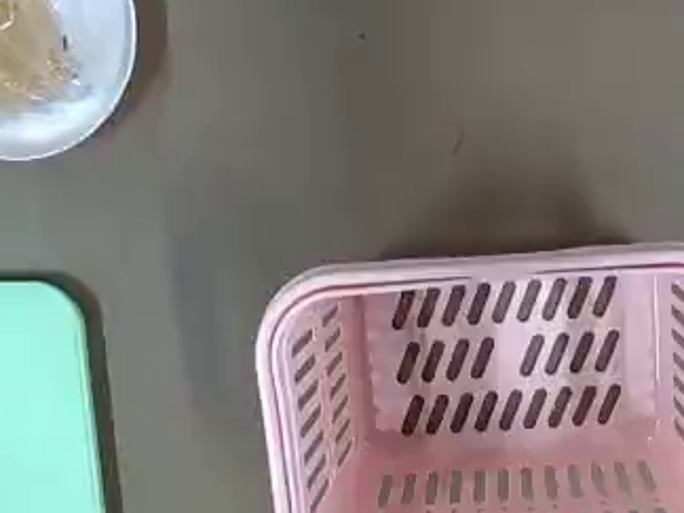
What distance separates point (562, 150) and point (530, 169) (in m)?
0.026

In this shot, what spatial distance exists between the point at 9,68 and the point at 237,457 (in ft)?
1.031

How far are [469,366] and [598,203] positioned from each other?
151mm

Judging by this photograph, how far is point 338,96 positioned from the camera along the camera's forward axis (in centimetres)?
57.9

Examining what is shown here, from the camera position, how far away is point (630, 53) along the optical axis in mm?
533

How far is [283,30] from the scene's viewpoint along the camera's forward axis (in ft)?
1.897

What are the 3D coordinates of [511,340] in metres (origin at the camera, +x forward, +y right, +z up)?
(0.587, 0.125, -0.062)

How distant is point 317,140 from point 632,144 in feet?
0.724

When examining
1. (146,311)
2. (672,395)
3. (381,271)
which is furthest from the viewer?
(146,311)

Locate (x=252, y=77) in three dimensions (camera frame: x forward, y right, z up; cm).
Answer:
(58.9, -6.1, 12.6)

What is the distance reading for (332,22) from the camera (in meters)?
0.570

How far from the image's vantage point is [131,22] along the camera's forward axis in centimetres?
58.9

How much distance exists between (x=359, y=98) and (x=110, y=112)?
0.176 m

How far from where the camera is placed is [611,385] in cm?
57.9

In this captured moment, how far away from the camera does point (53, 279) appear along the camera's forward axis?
2.116 feet

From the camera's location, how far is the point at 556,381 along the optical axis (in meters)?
0.586

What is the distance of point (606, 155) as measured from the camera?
1.801 feet

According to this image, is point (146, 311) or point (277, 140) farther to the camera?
point (146, 311)

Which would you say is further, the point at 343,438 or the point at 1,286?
the point at 1,286

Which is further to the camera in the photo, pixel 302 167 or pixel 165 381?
pixel 165 381

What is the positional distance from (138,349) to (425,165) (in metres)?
0.257

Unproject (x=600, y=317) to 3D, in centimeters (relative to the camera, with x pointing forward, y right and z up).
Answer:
(57.1, 18.7, -4.4)

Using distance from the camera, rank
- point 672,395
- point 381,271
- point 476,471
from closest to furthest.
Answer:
point 381,271 → point 672,395 → point 476,471
